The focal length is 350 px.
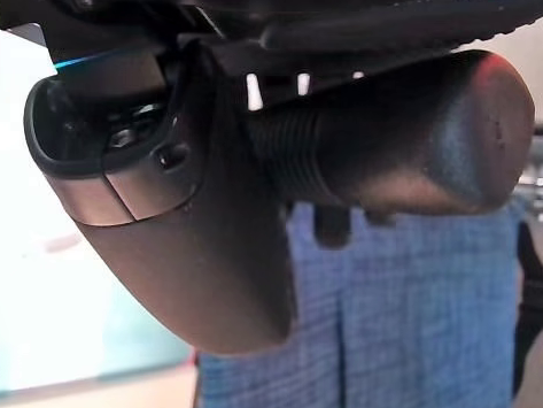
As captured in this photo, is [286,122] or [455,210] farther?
[286,122]

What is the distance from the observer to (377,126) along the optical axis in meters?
0.074

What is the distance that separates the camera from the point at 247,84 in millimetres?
96

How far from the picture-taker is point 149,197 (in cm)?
6.1

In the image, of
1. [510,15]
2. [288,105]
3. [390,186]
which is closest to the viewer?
[510,15]

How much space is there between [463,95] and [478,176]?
0.63 inches

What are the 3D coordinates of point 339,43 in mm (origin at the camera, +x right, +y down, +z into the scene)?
(12, -28, 58)

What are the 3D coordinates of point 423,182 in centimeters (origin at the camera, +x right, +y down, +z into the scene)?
(3.0, -0.4, 6.8)

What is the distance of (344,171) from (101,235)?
0.174 feet

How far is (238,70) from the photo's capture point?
0.080 m

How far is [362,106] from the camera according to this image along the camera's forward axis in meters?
0.078

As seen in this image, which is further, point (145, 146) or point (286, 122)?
point (286, 122)

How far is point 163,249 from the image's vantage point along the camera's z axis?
2.71 inches

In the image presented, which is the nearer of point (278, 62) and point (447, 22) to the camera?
point (447, 22)

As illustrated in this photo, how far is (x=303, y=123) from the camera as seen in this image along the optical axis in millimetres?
89

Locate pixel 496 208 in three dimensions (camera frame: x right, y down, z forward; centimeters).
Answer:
(4.6, 0.1, 7.0)

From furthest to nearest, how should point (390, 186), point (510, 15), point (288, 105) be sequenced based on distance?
point (288, 105), point (390, 186), point (510, 15)

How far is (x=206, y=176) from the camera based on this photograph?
0.065 meters

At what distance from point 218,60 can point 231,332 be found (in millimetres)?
65

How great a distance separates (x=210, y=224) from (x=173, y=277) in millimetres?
15

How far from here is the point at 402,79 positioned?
0.072 meters
